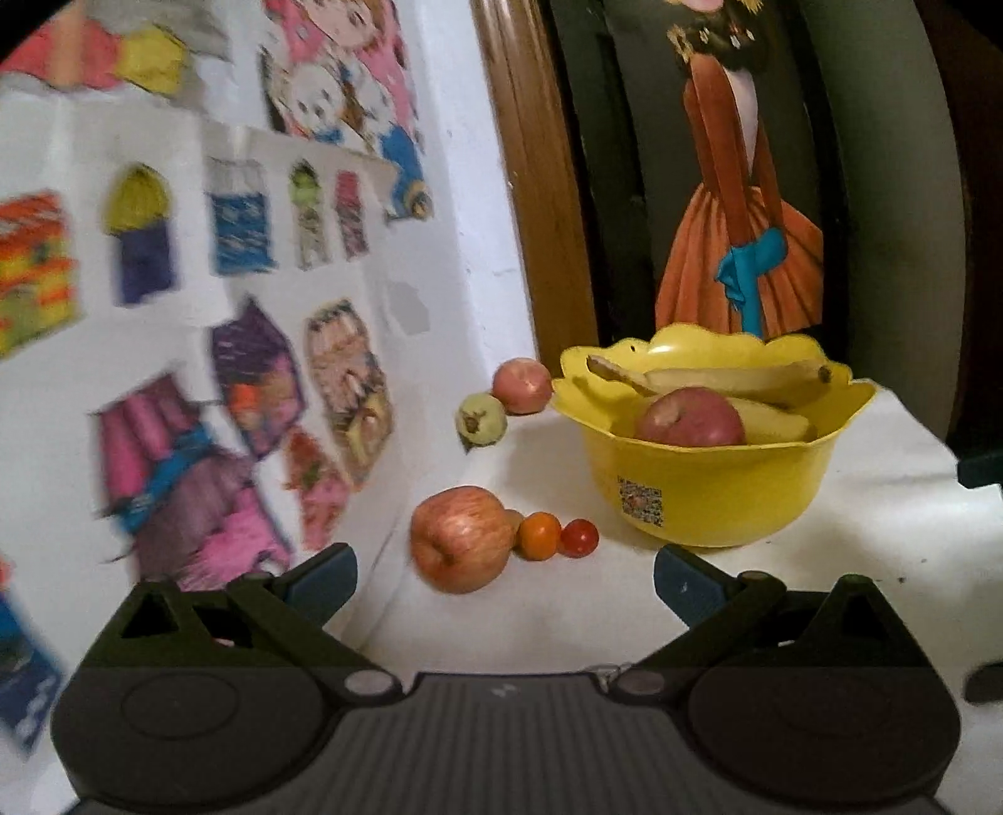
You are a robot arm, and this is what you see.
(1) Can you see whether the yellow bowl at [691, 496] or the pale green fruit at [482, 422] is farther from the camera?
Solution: Between the pale green fruit at [482, 422] and the yellow bowl at [691, 496], the one that lies farther from the camera is the pale green fruit.
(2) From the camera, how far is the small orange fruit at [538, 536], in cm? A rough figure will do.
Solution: Measured from the camera, the small orange fruit at [538, 536] is 29 cm away.
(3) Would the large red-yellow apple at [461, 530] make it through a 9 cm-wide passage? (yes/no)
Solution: yes
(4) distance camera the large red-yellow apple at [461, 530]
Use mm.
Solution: From where the picture was taken, the large red-yellow apple at [461, 530] is about 262 mm away.
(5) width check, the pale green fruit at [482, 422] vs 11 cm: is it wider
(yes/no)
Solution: no
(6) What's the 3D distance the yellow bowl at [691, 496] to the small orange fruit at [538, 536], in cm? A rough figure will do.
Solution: A straight line from the yellow bowl at [691, 496] to the small orange fruit at [538, 536] would be 10 cm long.
